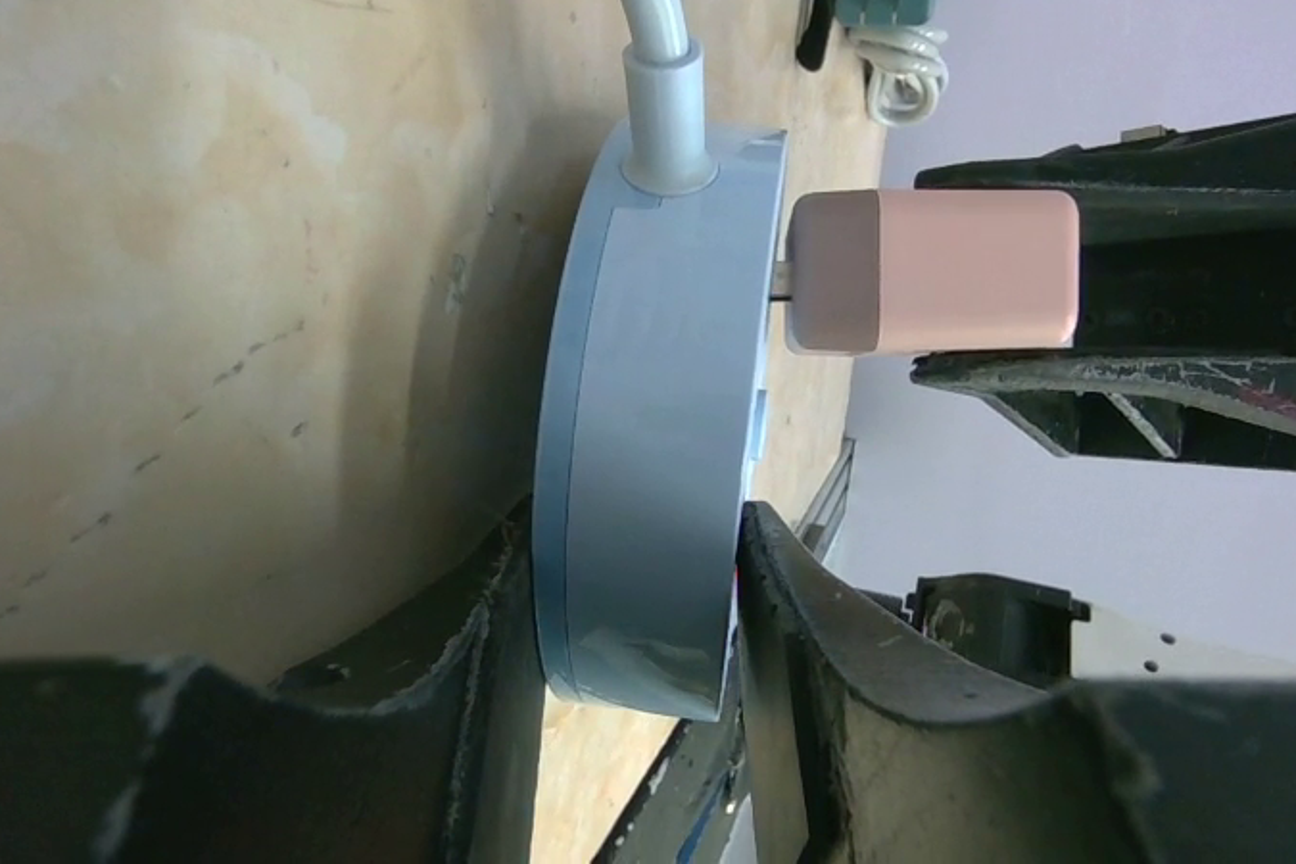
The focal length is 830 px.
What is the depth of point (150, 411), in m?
0.079
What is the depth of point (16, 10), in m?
0.063
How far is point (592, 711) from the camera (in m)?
0.212
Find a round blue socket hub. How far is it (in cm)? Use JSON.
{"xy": [659, 344], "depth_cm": 11.0}
